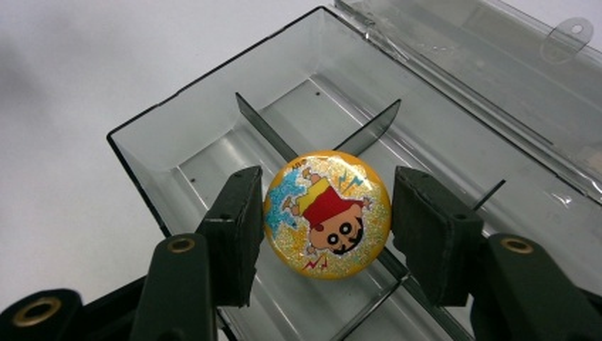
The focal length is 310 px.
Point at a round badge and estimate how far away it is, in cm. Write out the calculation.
Location: (327, 206)
Edges: (327, 151), (327, 277)
Apparent size = 277 - 151 = 126 px
True size ≈ 3.8 cm
Distance = focal length × true size / apparent size = 310 × 3.8 / 126 = 9.3 cm
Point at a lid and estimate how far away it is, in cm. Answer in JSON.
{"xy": [513, 67], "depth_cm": 18.3}
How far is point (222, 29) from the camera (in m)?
0.221
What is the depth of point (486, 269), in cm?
6.3
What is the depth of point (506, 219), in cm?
13.9
